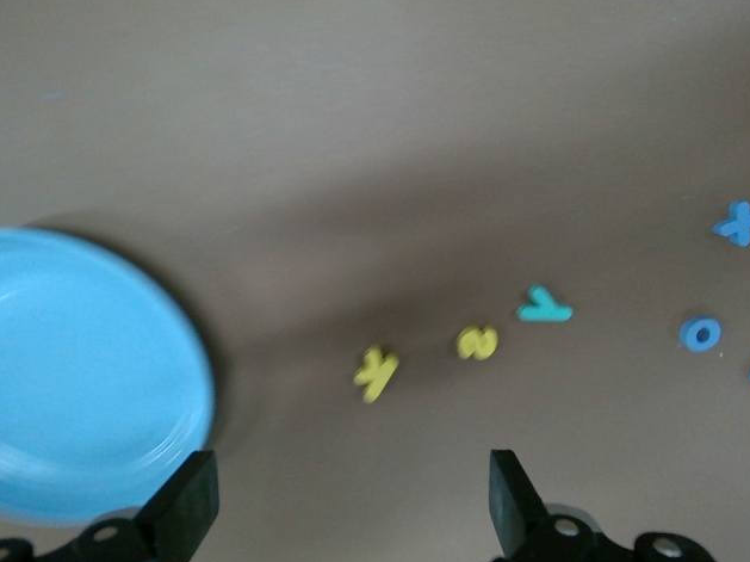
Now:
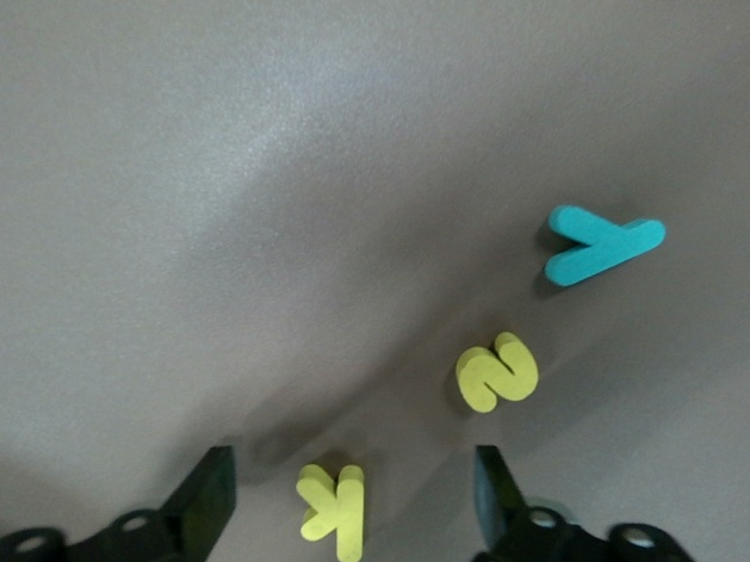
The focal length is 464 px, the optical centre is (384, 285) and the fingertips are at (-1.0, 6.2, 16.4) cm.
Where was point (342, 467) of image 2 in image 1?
[390, 352]
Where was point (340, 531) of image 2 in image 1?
[372, 383]
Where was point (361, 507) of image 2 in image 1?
[389, 376]
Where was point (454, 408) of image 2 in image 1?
[450, 351]
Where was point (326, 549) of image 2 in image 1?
[358, 390]
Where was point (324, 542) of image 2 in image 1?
[359, 387]
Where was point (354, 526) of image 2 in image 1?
[380, 383]
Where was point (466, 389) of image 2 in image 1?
[461, 345]
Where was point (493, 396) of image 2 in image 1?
[470, 353]
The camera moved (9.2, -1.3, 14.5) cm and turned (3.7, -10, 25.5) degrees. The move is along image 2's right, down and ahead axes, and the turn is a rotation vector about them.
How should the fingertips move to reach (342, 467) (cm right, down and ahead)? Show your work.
In image 1: (390, 352)
Lens distortion: small
With the camera's turn undone = (390, 352) rotated by (-3.7, 10, -25.5) degrees = (506, 356)
Shift in x = 506 − 342 = 164 px
Pixels from centre = 506 − 384 = 122 px
Depth = (focal length × move right − pixels from centre × move ahead) ÷ shift = (464 × 9.2 − 122 × 14.5) ÷ 164 = (4268.8 − 1769) ÷ 164 = 2499.8 ÷ 164 = 15.2 cm
Right of the camera = (x − centre x) × depth ÷ focal length = (342 − 384) × 15.2 ÷ 464 = -1.4 cm
Down from the camera = (y − centre y) × depth ÷ focal length = (467 − 285) × 15.2 ÷ 464 = 6.0 cm
From the fingertips = (right, down, depth) − fingertips = (-1.4, 6.0, 15.2) − (-1.0, 6.2, 16.4) = (-0.4, -0.2, -1.2) cm
Is that point where the fingertips would close? yes
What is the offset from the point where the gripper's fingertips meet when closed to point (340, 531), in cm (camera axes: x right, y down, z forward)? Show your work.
In image 1: (372, 383)
Lens distortion: small
With the camera's turn undone = (372, 383) rotated by (-3.7, 10, -25.5) degrees = (503, 393)
Shift in x = 503 − 340 = 163 px
Pixels from centre = 503 − 384 = 119 px
Depth = (focal length × move right − pixels from centre × move ahead) ÷ shift = (464 × 9.2 − 119 × 14.5) ÷ 163 = (4268.8 − 1725.5) ÷ 163 = 2543.3 ÷ 163 = 15.6 cm
Right of the camera = (x − centre x) × depth ÷ focal length = (340 − 384) × 15.6 ÷ 464 = -1.5 cm
Down from the camera = (y − centre y) × depth ÷ focal length = (531 − 285) × 15.6 ÷ 464 = 8.3 cm
From the fingertips = (right, down, depth) − fingertips = (-1.5, 8.3, 15.6) − (-1.0, 6.2, 16.4) = (-0.5, 2.1, -0.8) cm
Is that point where the fingertips would close? no
